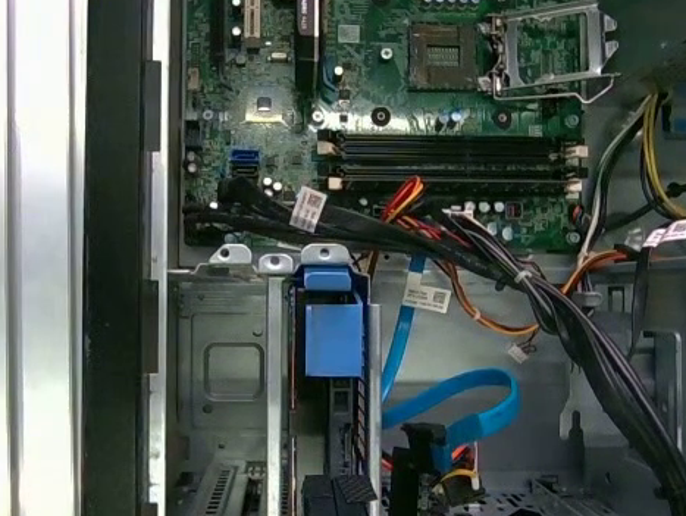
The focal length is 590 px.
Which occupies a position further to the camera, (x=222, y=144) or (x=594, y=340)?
(x=222, y=144)

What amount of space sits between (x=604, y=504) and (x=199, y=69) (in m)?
0.351

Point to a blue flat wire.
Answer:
(472,380)

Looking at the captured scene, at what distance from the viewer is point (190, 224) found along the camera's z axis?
1.096 feet

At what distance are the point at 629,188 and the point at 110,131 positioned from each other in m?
0.322

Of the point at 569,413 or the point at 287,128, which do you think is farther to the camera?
the point at 287,128

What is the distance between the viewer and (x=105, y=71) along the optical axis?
7.54 inches

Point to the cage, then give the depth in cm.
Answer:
(219, 362), 35.7 cm

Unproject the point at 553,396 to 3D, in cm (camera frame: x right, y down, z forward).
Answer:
(13.3, 8.8, 37.8)

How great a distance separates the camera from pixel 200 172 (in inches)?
13.71

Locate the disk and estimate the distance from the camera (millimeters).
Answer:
[329, 338], 211 millimeters

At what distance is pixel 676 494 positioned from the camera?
0.242 m

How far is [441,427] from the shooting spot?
17.3cm

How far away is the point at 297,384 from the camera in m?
0.214

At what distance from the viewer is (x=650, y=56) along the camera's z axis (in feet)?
1.055

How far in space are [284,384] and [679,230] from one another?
0.203m

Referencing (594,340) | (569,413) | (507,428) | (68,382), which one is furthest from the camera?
(507,428)

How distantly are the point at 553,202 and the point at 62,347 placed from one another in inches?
12.53

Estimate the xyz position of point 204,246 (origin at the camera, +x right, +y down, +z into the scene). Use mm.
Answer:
(-85, -7, 352)

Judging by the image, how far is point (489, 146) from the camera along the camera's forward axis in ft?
1.181
